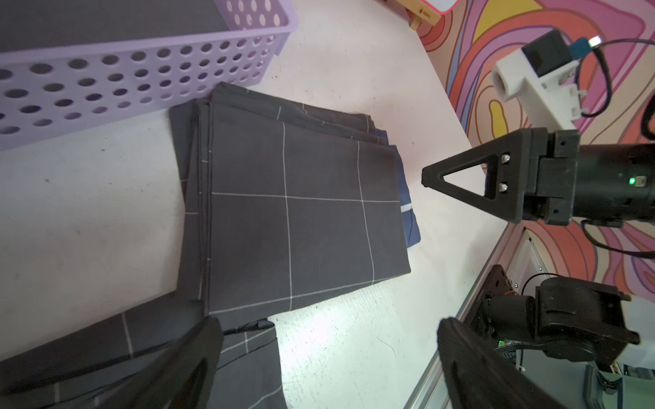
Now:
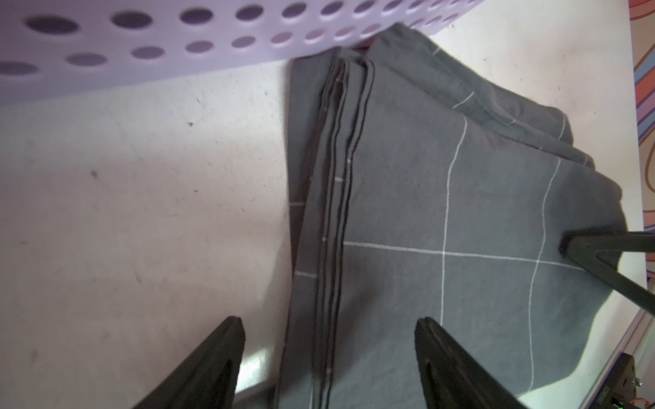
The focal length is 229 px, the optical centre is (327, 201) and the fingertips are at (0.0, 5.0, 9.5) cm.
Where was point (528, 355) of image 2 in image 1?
[368, 257]
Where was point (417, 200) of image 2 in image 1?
[261, 168]
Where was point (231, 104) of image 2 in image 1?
[128, 137]
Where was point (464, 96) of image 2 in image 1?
[275, 110]
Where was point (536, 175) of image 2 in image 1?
[345, 150]
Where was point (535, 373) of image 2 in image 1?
[375, 269]
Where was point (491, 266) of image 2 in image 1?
[326, 204]
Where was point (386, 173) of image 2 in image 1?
[236, 155]
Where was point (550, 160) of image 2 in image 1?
[352, 142]
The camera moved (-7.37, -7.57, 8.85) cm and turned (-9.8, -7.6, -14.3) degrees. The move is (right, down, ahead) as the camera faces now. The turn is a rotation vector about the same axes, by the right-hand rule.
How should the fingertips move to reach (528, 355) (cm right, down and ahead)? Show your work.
Match in image 1: (368, 257)
Lens distortion: small
With the camera's turn undone = (368, 257) rotated by (9.8, 7.6, 14.3) degrees = (388, 230)
Parallax in x = 388 - 528 = -140 px
Pixels from centre = 388 - 327 = 61 px
Depth = (focal length × move right - pixels from centre × move ahead) / parallax = (229 × (-7.37) - 61 × 8.85) / (-140) = (-1687.73 - 539.85) / (-140) = -2227.58 / (-140) = 15.9 cm
Right of the camera ≈ 14.0 cm
Down from the camera ≈ 10.1 cm
Offset = (right, down, depth) - fingertips = (14.0, 10.1, 15.9) - (0.0, 5.0, 9.5) = (14.0, 5.1, 6.4) cm
Is that point where the fingertips would close? no
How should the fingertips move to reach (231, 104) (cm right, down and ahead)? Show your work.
Match in image 1: (128, 137)
Lens distortion: small
With the camera's turn undone = (128, 137) rotated by (9.8, 7.6, 14.3) degrees = (188, 57)
Parallax in y = 57 - 104 = -47 px
Pixels from centre = 57 - 201 = -144 px
Depth = (focal length × move down - pixels from centre × move ahead) / parallax = (229 × (-7.57) - (-144) × 8.85) / (-47) = (-1733.53 - (-1274.4)) / (-47) = -459.13 / (-47) = 9.8 cm
Right of the camera ≈ -4.1 cm
Down from the camera ≈ -3.9 cm
Offset = (right, down, depth) - fingertips = (-4.1, -3.9, 9.8) - (0.0, 5.0, 9.5) = (-4.1, -8.9, 0.3) cm
Is that point where the fingertips would close? no
